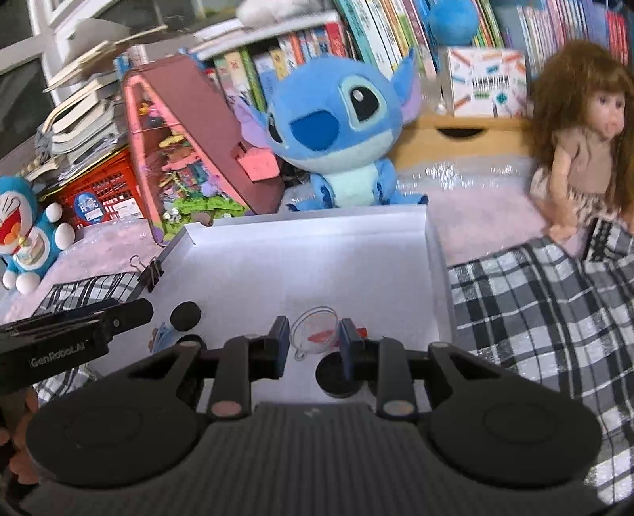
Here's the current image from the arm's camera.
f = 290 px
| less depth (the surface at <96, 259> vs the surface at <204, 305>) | The surface at <204, 305> |
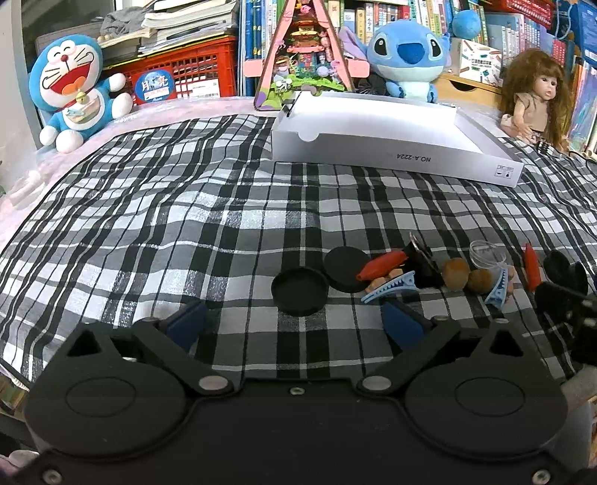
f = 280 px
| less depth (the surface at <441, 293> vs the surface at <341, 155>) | The surface at <441, 293> |
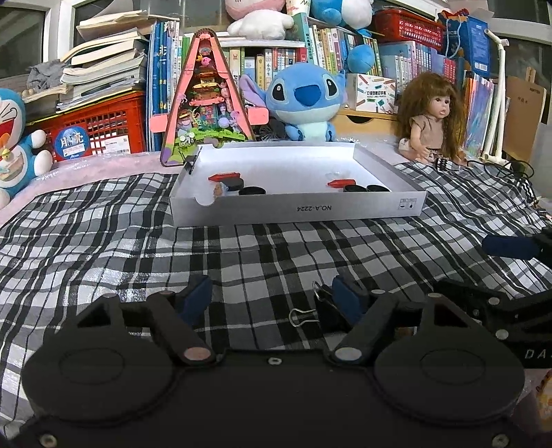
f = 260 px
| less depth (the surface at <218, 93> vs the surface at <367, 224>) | The surface at <367, 224> |
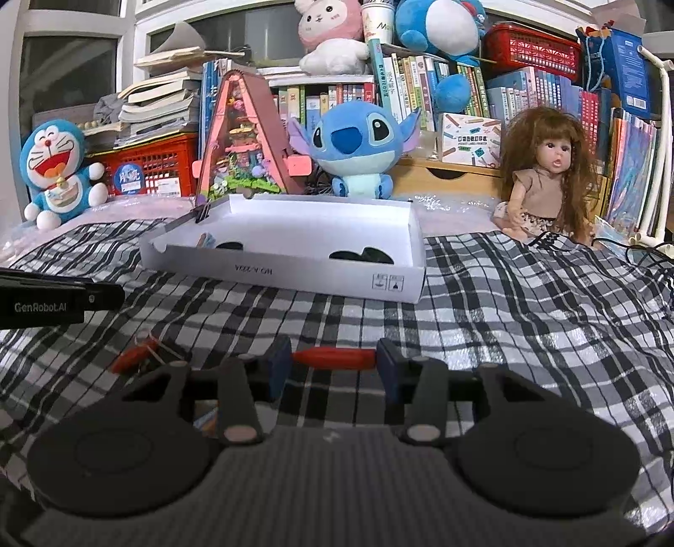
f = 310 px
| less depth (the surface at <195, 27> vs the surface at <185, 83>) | The surface at <185, 83> |
